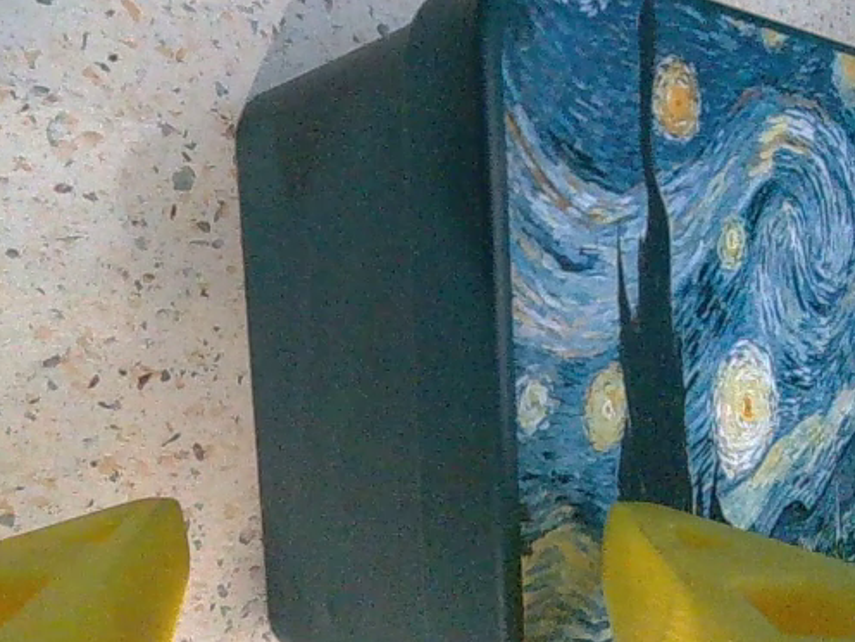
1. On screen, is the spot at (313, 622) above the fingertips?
no
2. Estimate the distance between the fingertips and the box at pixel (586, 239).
4.8 centimeters
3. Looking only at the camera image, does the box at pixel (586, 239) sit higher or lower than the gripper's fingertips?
higher
